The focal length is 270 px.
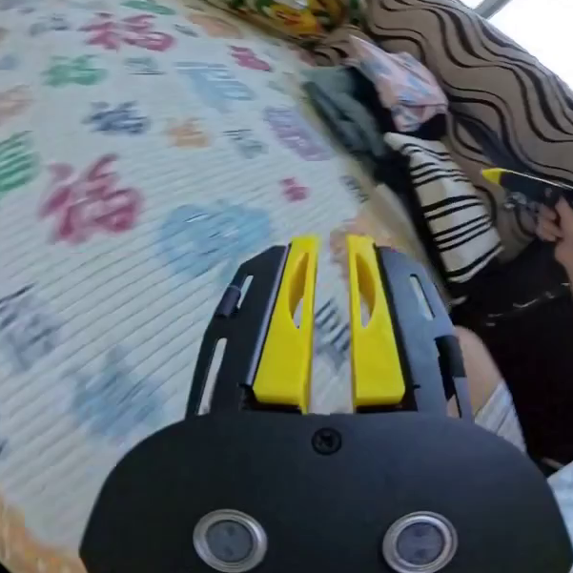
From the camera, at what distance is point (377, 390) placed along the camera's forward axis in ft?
0.213

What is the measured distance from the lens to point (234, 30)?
1.641 ft

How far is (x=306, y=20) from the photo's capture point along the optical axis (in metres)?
0.575

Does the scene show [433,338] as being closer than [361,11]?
Yes

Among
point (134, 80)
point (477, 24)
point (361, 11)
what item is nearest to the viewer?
point (134, 80)

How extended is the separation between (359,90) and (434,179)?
307mm

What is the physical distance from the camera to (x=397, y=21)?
1.794ft

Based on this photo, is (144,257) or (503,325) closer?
(144,257)

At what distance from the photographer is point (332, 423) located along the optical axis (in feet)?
0.182

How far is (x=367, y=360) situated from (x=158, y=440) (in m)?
0.057

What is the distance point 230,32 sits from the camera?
0.483m

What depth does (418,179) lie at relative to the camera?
0.475 m

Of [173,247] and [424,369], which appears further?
[173,247]

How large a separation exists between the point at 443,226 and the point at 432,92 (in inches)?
15.00

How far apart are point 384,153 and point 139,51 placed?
55.5 cm

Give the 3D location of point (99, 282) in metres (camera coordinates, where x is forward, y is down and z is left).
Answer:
(0.170, 0.003, 0.133)

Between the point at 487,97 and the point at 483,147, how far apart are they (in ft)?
0.532

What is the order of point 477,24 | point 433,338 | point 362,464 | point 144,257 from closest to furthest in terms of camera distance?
1. point 362,464
2. point 433,338
3. point 144,257
4. point 477,24

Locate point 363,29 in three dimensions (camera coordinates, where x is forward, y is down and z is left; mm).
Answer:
(621, -892, -235)

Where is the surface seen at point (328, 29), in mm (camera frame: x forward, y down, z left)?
(644, -891, -108)

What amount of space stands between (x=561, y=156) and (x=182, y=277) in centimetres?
96.8

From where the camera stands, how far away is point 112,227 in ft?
0.616

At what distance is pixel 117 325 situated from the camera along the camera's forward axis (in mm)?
169
